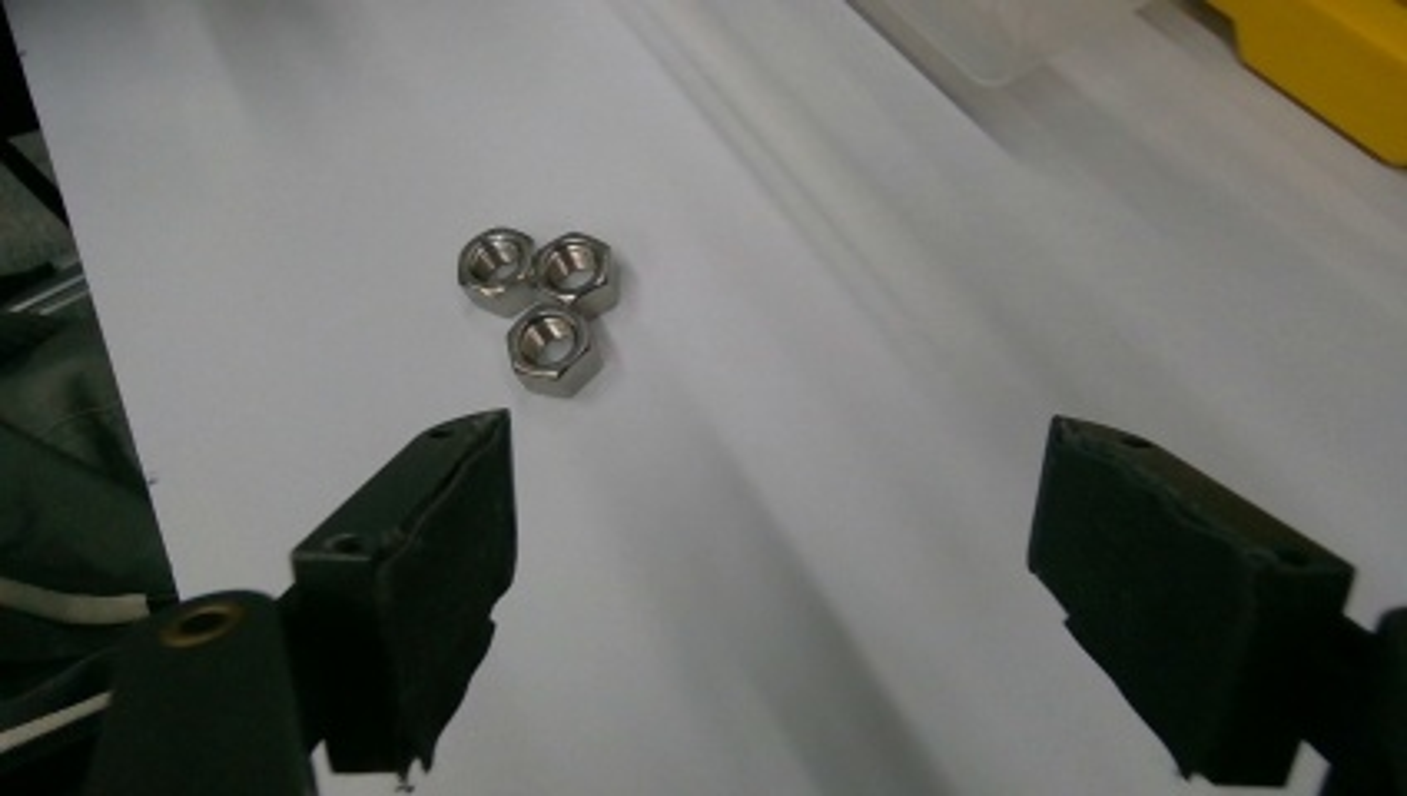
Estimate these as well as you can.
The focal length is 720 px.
Guess how far the shiny steel hexagonal nut @ (572, 270) is from the lens. Answer in inches. Reply in plain English.
Answer: Depth: 8 inches.
Guess how far the yellow organizer is from the lens. Answer in inches. Reply in plain English.
Answer: Depth: 7 inches.
Find the true width of the shiny steel hexagonal nut @ (572, 270). Answer in inches. Reply in plain English.
Answer: About 1 inch across.
